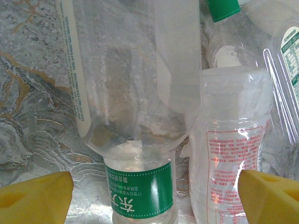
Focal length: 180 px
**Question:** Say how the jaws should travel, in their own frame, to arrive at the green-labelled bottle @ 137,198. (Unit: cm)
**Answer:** left: 0.8; down: 0.7; back: 0.5

